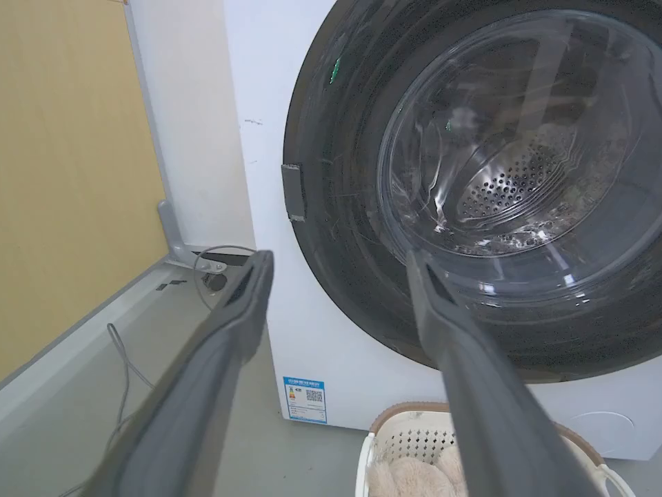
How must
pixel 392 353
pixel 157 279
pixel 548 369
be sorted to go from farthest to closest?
pixel 157 279, pixel 392 353, pixel 548 369

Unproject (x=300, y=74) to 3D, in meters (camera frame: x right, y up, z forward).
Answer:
(-0.029, 0.163, 0.312)

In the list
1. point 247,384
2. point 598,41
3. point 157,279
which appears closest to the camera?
point 598,41

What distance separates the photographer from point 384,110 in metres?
0.34

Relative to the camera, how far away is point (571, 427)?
48.9 cm

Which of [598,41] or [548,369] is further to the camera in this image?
[548,369]

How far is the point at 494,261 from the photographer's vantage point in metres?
0.43

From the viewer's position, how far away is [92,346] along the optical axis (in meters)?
0.86

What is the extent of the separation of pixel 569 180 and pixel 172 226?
1048 millimetres

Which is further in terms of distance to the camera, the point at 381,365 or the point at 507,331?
the point at 381,365

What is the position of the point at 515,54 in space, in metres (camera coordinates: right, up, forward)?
(0.176, 0.186, 0.305)

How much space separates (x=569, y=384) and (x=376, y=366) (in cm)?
27.0

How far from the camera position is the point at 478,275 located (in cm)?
43.0

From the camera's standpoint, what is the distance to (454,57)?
1.016 ft

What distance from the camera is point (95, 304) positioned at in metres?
0.85

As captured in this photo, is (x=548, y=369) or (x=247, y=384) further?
(x=247, y=384)

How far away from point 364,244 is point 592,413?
42.9 cm

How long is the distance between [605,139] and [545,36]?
131mm

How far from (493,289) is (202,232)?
0.94 metres

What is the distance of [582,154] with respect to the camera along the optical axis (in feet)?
1.15

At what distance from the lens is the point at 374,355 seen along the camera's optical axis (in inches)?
19.43

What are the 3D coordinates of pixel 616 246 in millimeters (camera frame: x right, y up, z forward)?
(326, 2, 363)

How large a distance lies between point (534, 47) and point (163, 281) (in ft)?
3.68
